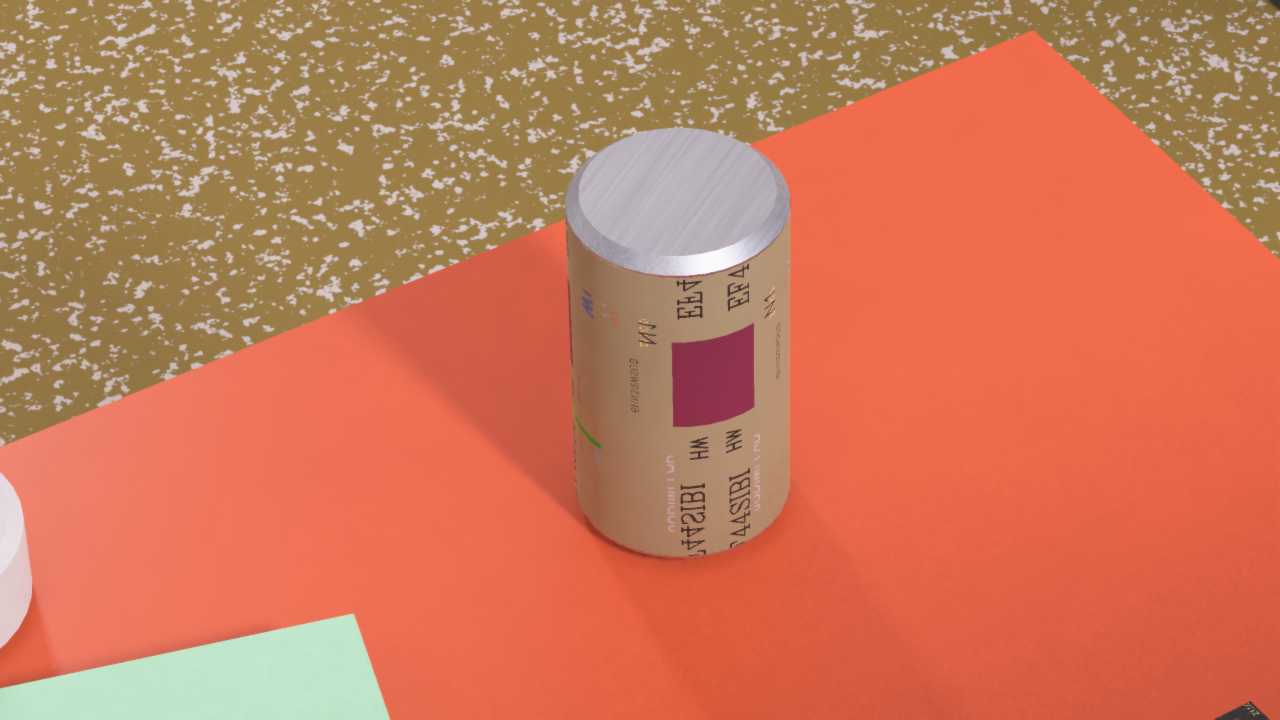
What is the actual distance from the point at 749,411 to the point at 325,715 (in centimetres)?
16.1

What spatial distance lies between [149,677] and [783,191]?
232 mm

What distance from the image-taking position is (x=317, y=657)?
4.805ft

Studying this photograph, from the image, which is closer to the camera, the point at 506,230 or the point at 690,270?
the point at 690,270

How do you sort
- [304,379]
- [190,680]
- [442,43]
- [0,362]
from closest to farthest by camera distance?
[190,680] → [304,379] → [0,362] → [442,43]

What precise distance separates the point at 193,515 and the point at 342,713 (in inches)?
5.37

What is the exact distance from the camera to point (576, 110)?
9.681 feet

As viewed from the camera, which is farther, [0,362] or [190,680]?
[0,362]

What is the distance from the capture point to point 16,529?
4.961ft

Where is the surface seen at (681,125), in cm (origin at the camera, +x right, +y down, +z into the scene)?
(2.4, -13.6, 293.9)

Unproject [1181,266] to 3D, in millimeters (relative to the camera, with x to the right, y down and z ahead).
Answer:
(175, -30, 1640)

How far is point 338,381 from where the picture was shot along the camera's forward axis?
5.270 ft

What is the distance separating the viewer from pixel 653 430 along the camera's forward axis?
1.504 metres

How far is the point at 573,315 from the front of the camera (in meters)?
1.503

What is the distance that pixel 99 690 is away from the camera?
1.456 m

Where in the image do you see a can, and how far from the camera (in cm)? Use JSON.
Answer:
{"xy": [680, 341], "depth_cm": 147.9}

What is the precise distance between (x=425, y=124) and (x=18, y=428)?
0.332 metres

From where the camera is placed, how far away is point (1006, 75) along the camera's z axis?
67.46 inches
